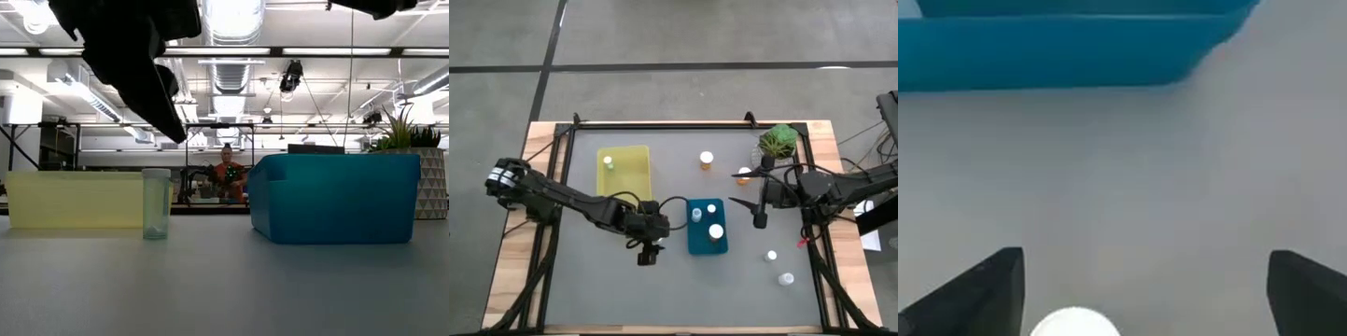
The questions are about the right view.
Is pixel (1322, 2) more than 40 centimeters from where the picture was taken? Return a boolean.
false
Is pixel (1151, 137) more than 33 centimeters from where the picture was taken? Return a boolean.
false
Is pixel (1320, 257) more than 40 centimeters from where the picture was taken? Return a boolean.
false
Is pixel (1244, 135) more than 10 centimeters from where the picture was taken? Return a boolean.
true
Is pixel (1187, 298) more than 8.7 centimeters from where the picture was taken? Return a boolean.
true
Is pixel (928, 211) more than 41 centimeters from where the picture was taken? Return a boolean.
false
